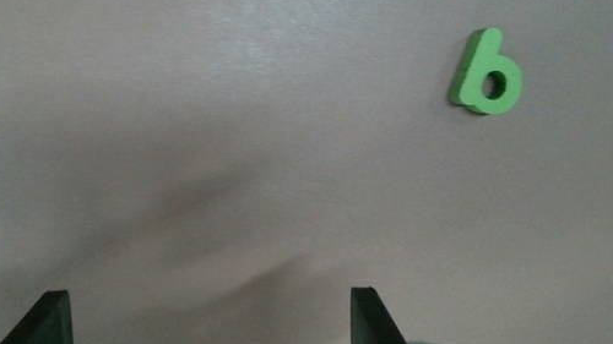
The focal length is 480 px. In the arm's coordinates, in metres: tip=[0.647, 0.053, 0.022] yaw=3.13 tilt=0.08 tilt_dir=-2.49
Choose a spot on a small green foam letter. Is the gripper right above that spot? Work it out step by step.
Small green foam letter: pixel (483, 63)
Going straight down, the gripper lands at: (211, 265)
Error right in the image ≈ 0.111 m
Error up in the image ≈ 0.080 m
Image right, in the arm's axes = (cos(yaw), sin(yaw)) = (cos(3.13), sin(3.13)) = (-1.000, 0.012)
Image up, in the arm's axes = (-sin(yaw), cos(yaw)) = (-0.012, -1.000)
Move = error right × image right + error up × image up = 0.111 × (-1.000, 0.012) + 0.080 × (-0.012, -1.000) = (-0.112, -0.079) m
New position = tip + move = (0.647, 0.053) + (-0.112, -0.079) = (0.535, -0.026) m
Length of the move = √((-0.112)² + (-0.079)²) = 0.137 m
Lined up (within 0.02 m)? 0.137 ≥ 0.02, so no
